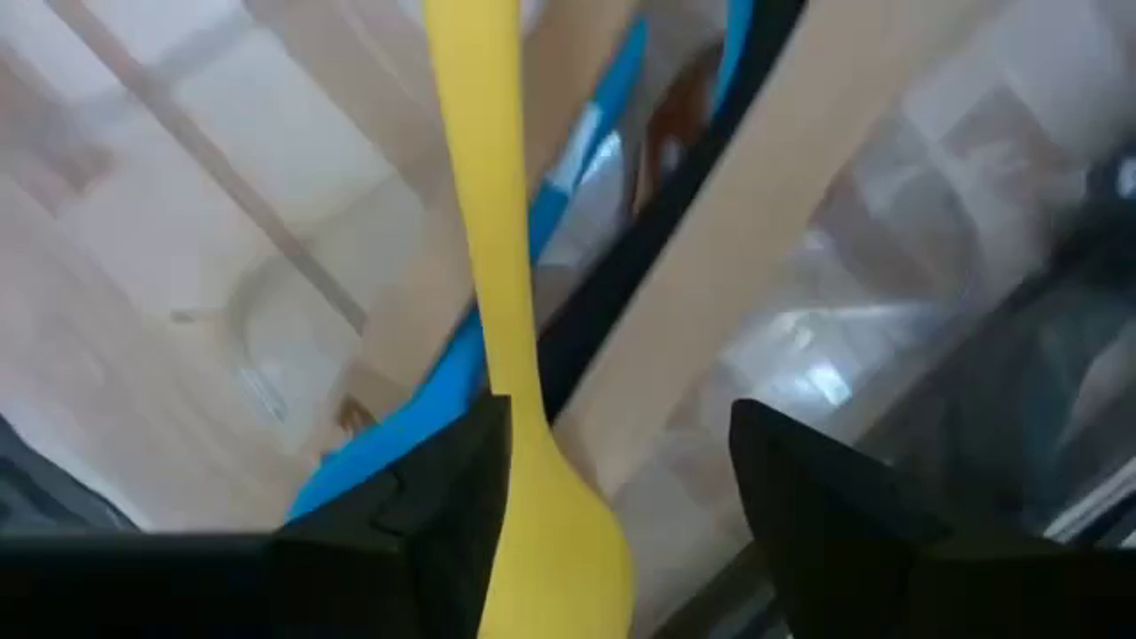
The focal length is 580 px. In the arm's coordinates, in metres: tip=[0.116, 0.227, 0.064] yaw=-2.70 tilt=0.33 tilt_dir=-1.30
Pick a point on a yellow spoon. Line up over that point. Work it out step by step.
Yellow spoon: pixel (561, 577)
Going straight down, the gripper lands at: (613, 405)
Offset right in the picture ≈ -0.011 m
Offset up in the picture ≈ -0.036 m
Picture right, in the arm's axes = (cos(yaw), sin(yaw)) = (cos(-2.70), sin(-2.70)) = (-0.904, -0.427)
Picture up, in the arm's axes = (-sin(yaw), cos(yaw)) = (0.427, -0.904)
Move = offset right * picture right + offset up * picture up = -0.011 * (-0.904, -0.427) + (-0.036) * (0.427, -0.904) = (-0.005, 0.037) m
New position = tip + move = (0.116, 0.227) + (-0.005, 0.037) = (0.111, 0.264) m
Distance to move = sqrt((-0.005)^2 + 0.037^2) = 0.037 m
Already lined up (within 0.02 m)? 0.037 >= 0.02, so no
